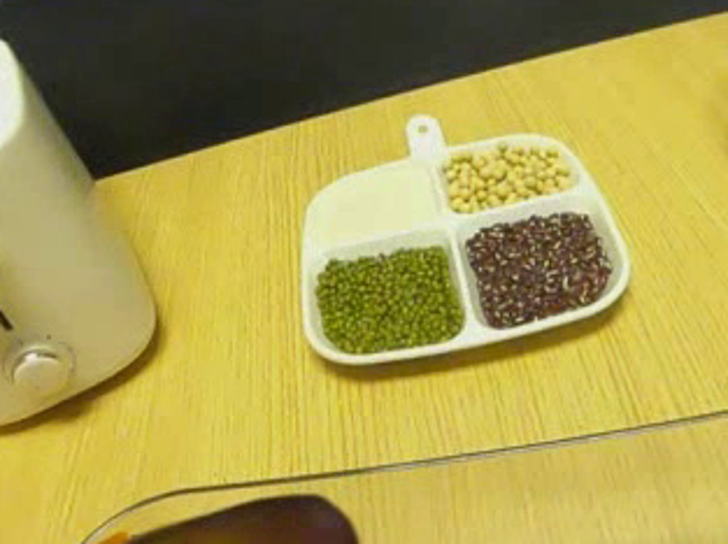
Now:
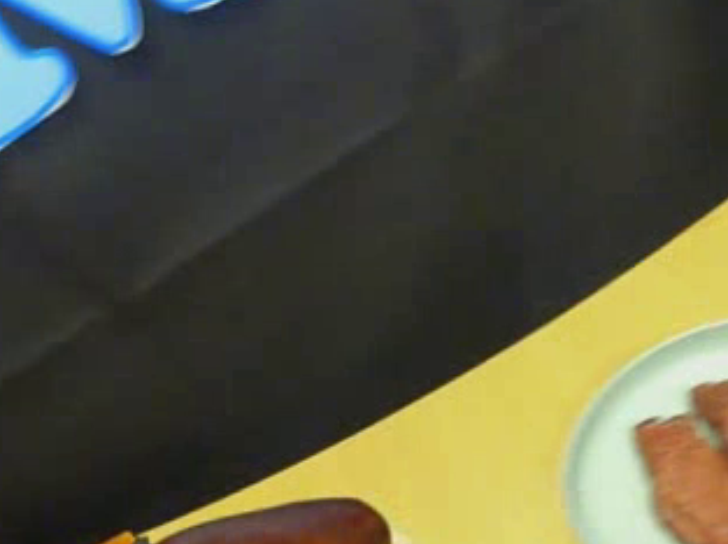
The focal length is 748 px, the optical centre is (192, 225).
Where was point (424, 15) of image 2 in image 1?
out of view
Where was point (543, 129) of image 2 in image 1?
out of view
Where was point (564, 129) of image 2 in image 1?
out of view
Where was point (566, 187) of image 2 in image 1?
out of view
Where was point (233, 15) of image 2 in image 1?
out of view
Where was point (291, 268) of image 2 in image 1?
out of view
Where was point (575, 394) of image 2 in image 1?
out of view
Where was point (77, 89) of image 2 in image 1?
out of view
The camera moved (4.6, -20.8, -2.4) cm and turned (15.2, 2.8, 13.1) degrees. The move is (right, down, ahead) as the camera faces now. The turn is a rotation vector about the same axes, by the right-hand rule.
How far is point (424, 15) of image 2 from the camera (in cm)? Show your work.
Match in image 1: out of view, so can't triangulate
Estimated depth ≈ 55.3 cm
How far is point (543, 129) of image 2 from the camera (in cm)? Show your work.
Match in image 1: out of view, so can't triangulate
Estimated depth ≈ 57.8 cm
